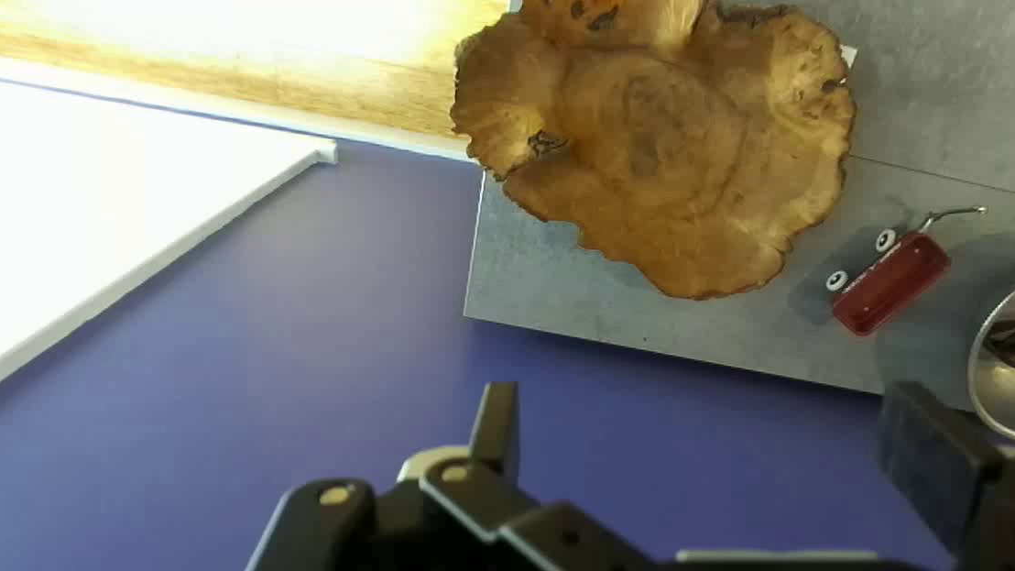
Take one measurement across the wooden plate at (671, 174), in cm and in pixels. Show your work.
Physical size ~ 30.3 cm
Opposite edges: (458, 134), (844, 159)
Apparent size = sqrt((844 - 458)**2 + (159 - 134)**2) = 387 px
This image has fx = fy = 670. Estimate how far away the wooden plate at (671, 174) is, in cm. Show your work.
Depth = focal length * physical size / apparent size = 670 * 30.3 / 387 = 52.5 cm
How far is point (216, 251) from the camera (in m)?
0.78
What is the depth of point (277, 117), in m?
1.21
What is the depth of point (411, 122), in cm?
127.7
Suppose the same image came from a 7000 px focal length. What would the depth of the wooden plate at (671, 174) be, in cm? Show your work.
Depth = focal length * physical size / apparent size = 7000 * 30.3 / 387 = 548.1 cm
